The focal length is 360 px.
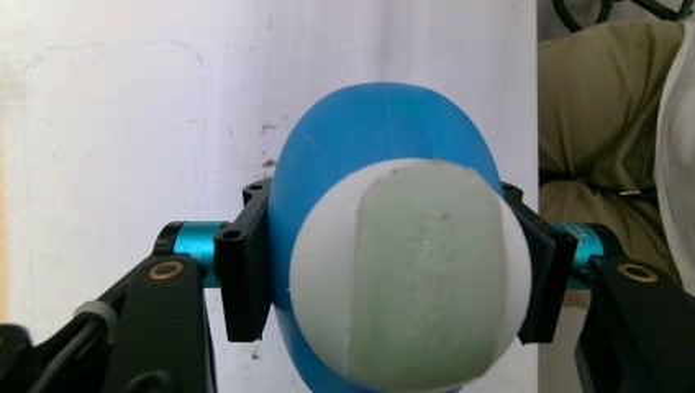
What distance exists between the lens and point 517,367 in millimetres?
316

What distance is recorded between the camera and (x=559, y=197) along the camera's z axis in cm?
45.1

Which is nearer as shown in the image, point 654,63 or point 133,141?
point 133,141

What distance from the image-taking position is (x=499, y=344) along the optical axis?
0.216 feet

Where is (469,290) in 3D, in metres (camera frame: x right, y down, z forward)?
(0.021, 0.017, 0.063)

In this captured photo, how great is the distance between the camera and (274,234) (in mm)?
92

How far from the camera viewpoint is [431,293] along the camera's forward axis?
0.203 feet

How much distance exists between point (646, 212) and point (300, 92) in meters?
0.402

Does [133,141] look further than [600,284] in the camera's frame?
Yes

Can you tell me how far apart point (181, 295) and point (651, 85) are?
20.17 inches

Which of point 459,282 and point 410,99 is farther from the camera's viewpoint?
point 410,99

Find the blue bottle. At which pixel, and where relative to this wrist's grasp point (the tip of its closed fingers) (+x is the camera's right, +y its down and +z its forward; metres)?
(369,140), offset (-0.004, -0.021, -0.030)

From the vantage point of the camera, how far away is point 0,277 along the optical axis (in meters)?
0.344

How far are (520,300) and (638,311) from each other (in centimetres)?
1.9

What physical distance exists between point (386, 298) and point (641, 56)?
49.9 cm

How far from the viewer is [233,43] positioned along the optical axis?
0.324 metres

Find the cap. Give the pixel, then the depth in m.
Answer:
[410,277], 0.062 m

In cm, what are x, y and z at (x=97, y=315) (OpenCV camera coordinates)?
(-4.8, 2.3, 6.8)

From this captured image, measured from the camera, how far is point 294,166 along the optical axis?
9.0 cm
